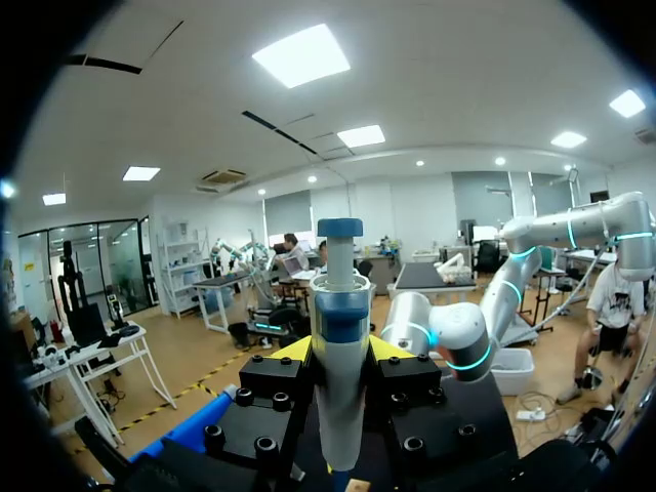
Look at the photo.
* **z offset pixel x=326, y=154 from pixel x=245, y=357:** 1.37 m
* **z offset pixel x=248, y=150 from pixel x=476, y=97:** 1.18 m
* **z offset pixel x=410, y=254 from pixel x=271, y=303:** 2.21 m
